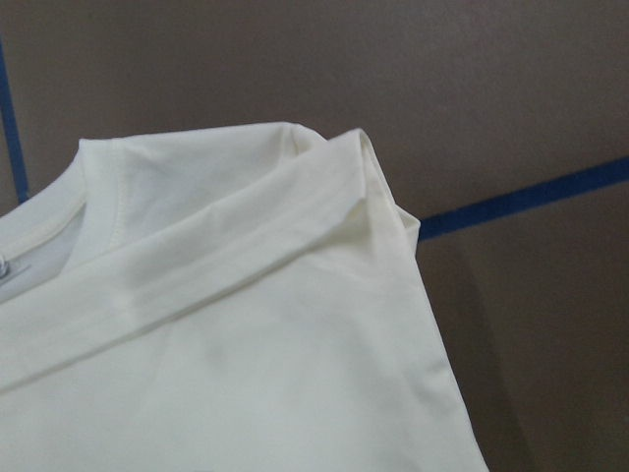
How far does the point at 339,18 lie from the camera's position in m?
0.236

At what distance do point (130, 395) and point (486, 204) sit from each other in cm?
20.9

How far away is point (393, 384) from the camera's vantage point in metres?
0.206

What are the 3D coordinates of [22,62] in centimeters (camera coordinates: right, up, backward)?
(-18.9, 11.1, -29.0)

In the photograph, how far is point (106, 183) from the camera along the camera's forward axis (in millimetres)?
263

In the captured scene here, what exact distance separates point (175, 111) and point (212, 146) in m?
0.033

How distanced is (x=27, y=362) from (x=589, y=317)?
11.70 inches

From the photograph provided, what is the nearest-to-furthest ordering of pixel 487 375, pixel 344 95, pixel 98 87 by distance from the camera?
pixel 487 375
pixel 344 95
pixel 98 87

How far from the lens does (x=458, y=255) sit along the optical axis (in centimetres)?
21.2

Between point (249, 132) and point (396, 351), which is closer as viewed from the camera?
point (396, 351)

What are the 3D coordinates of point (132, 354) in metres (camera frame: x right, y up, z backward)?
(-0.100, -0.065, -0.247)

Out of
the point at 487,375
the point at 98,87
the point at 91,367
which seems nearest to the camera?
the point at 487,375

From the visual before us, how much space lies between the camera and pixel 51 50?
285mm

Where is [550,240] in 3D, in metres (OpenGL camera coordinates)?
(0.105, -0.003, -0.203)

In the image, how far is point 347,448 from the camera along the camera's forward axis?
0.209 meters

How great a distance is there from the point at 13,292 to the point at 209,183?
0.145 metres

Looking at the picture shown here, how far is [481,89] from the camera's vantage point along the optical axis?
21.5 centimetres

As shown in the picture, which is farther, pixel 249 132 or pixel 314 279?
pixel 249 132

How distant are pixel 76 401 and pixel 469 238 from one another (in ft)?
0.753

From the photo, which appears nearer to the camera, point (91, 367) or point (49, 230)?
point (91, 367)

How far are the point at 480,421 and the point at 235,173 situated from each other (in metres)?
0.170

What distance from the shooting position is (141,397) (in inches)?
9.56

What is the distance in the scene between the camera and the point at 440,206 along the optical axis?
216mm
